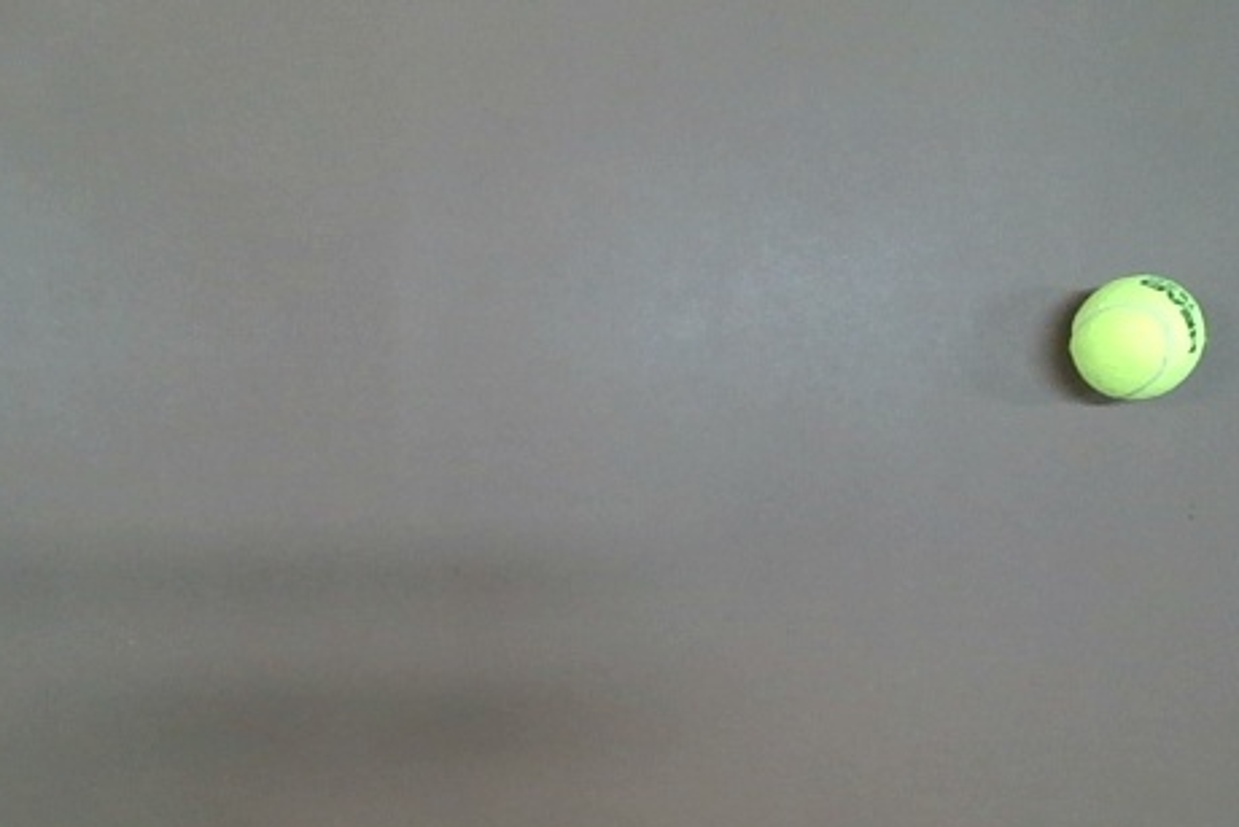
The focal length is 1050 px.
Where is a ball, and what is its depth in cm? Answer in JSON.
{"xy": [1137, 335], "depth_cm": 55.0}
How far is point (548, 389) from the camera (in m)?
0.604
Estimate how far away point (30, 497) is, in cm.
60.7
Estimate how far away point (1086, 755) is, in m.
0.639
